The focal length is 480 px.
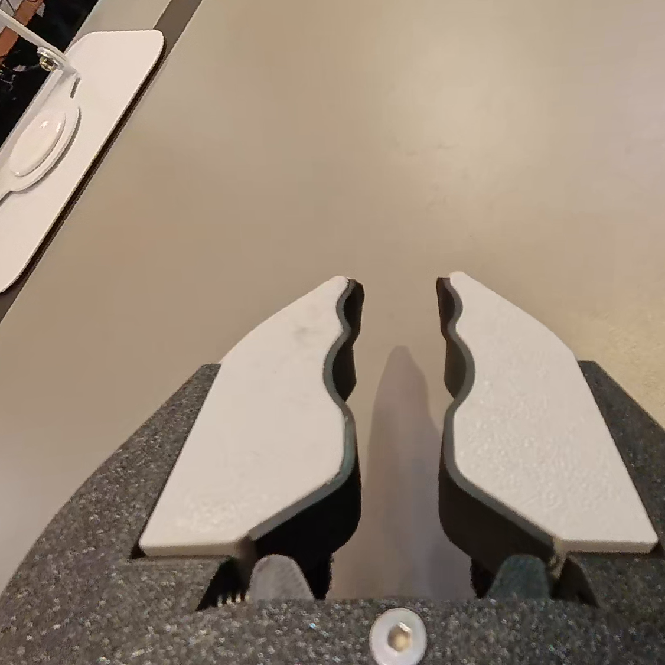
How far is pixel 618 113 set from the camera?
15.0 cm

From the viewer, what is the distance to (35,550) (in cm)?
7.0

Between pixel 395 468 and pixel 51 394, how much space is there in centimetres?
21.5

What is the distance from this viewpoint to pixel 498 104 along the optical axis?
180 millimetres

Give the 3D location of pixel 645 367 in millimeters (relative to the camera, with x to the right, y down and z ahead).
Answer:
(88, 10, 122)

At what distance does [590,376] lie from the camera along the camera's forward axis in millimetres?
84

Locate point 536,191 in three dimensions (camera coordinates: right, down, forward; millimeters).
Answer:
(73, -50, 158)

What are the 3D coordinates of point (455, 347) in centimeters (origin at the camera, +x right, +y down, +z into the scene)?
(2.6, 0.3, 9.8)

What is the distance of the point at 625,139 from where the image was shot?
14.5 cm

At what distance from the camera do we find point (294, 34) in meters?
0.279

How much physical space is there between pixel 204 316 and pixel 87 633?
185mm

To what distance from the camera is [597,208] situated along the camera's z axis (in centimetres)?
14.4

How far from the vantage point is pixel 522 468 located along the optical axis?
7.0cm

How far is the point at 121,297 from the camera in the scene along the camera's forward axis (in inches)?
11.11
